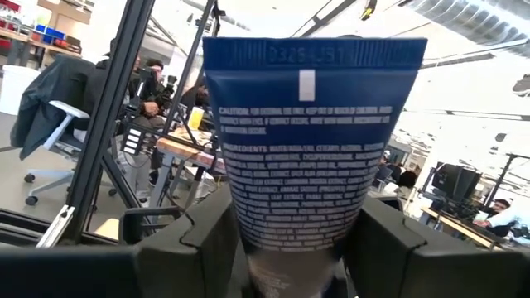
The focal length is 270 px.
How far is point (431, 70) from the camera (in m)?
4.240
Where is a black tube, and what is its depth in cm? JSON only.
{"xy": [81, 185], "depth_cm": 51.3}
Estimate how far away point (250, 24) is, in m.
4.532
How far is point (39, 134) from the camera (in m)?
1.964
